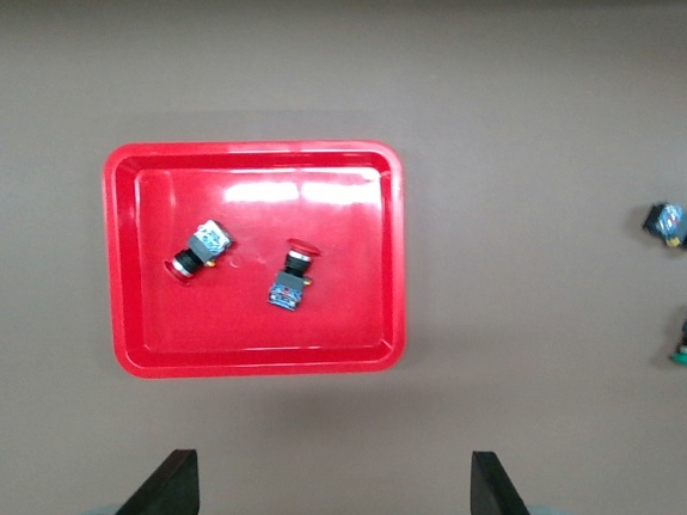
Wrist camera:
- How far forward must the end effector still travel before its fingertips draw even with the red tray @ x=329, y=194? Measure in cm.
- 39.8 centimetres
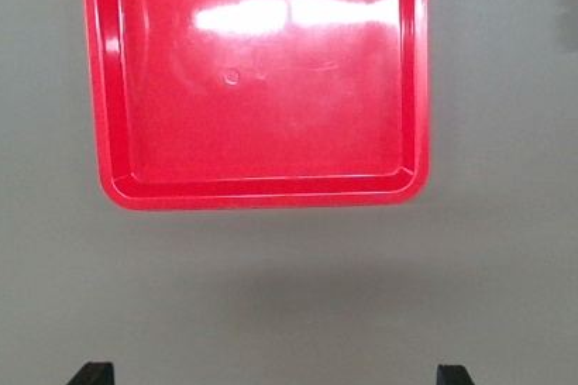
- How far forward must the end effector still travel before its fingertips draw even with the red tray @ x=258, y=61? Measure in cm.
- 40.8 centimetres
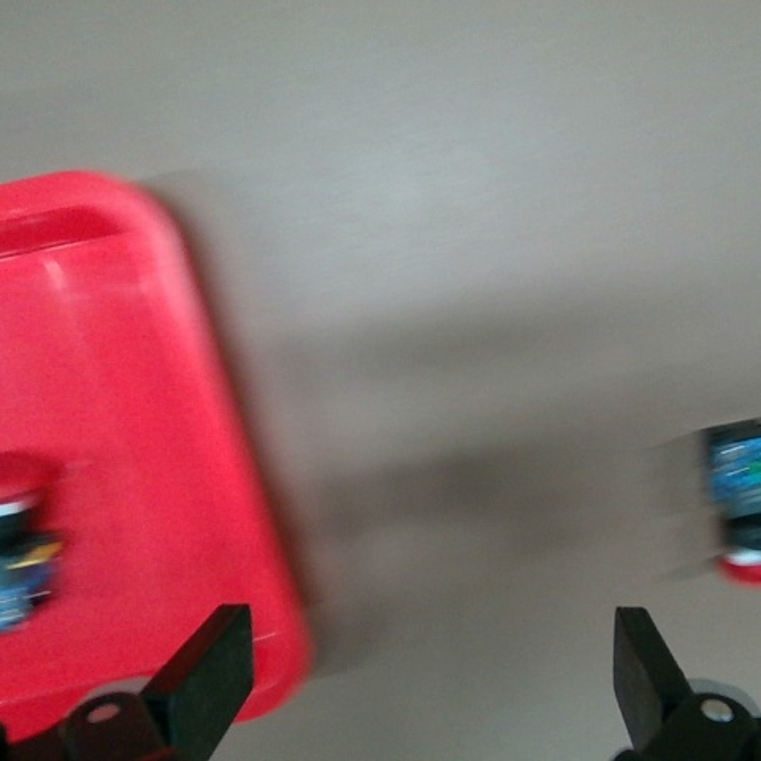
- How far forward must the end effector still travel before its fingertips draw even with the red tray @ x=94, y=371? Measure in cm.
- 13.1 centimetres
